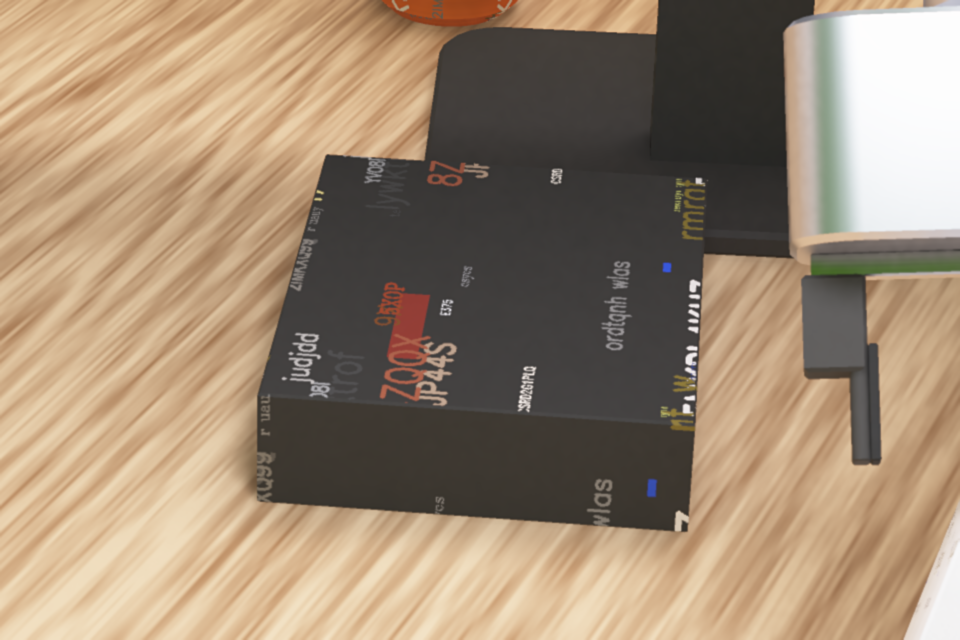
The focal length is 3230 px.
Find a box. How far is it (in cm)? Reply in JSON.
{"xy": [489, 345], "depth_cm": 100.0}
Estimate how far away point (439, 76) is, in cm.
124.1
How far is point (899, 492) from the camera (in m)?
1.006
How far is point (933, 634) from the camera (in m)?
0.693
